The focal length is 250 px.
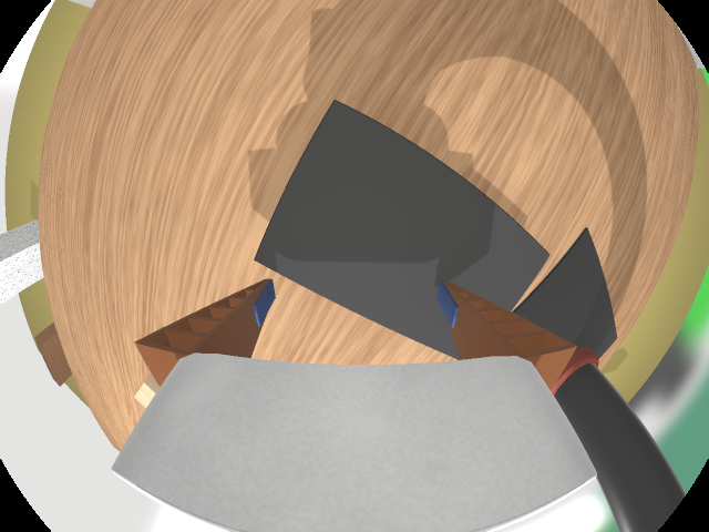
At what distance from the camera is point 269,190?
0.502ft

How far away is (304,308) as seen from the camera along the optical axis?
18.4cm

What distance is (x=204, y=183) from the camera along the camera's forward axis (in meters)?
0.150

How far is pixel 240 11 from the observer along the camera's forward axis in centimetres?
10.1

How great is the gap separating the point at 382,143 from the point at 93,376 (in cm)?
61.8

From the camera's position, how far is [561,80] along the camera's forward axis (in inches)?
4.36

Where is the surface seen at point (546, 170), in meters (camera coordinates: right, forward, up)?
(0.145, 0.141, 0.072)

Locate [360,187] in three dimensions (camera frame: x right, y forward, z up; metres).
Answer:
(0.003, 0.117, 0.038)

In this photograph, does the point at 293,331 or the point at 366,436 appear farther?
the point at 293,331

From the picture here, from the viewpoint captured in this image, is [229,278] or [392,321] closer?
[392,321]

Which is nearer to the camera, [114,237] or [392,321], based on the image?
[392,321]

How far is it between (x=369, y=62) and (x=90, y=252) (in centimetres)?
33.3

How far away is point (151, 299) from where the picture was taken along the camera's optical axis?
188 mm

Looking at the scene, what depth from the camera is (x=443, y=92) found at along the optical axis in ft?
0.417

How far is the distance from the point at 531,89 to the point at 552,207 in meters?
0.093

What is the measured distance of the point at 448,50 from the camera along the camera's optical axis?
115 millimetres

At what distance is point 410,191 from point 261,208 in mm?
98
